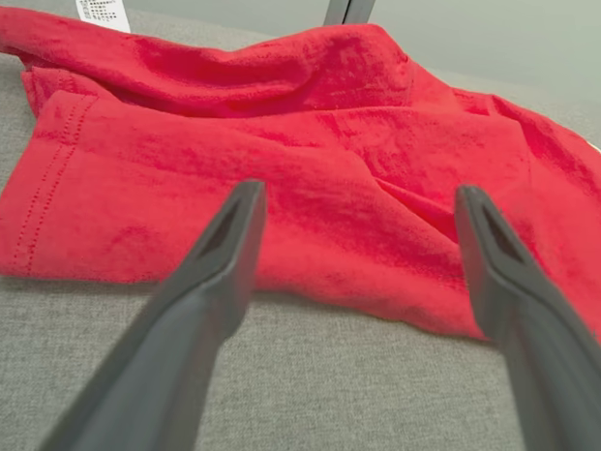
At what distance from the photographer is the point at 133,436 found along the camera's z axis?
6.3cm

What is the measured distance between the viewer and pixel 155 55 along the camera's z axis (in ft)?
0.844

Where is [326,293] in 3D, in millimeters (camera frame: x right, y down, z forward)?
(12, 31, 222)

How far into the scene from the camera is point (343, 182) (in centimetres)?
23.0

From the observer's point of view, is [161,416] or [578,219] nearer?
[161,416]

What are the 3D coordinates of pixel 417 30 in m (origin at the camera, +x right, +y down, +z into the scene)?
(0.207, -0.347, 0.791)

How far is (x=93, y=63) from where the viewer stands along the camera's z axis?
24.6 centimetres

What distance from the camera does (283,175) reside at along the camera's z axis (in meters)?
0.229

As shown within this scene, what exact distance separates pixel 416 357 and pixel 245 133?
13.7 cm

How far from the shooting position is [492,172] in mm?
268

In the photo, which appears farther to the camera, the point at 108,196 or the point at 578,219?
the point at 578,219

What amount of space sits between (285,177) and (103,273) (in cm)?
8.9

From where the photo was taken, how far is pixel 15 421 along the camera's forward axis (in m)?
0.173

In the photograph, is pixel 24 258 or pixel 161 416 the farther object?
pixel 24 258

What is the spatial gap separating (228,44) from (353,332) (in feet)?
0.886

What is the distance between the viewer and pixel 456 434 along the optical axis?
0.206 meters

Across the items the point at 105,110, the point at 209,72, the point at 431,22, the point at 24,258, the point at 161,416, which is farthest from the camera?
the point at 431,22

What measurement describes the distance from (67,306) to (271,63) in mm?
152

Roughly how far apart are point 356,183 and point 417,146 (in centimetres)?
5.2

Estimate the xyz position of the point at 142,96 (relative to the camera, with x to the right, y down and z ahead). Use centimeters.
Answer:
(-8.5, -7.0, 25.7)

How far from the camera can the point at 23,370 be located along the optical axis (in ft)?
0.597

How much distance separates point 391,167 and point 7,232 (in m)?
0.178

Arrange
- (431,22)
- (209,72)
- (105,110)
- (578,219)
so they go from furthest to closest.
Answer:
(431,22)
(578,219)
(209,72)
(105,110)
